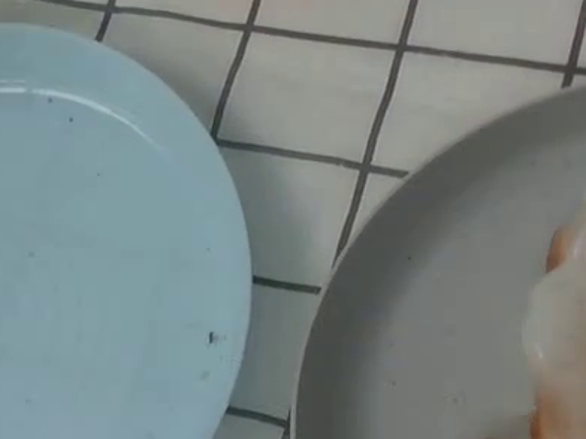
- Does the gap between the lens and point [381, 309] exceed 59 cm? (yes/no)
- no
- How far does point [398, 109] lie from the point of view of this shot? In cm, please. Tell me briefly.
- From the viewpoint of this photo, point [398, 109] is 40.9 cm away.
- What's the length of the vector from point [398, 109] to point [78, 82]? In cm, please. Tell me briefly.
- The actual distance between point [398, 109] and point [78, 82] is close to 9.9 cm.
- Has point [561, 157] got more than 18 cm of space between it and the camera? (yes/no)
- yes
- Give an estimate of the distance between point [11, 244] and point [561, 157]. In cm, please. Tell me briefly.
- A straight line from point [11, 244] to point [561, 157] would be 16.4 cm long.
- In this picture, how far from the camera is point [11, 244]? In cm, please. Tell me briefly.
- Measured from the camera, point [11, 244] is 41.6 cm away.
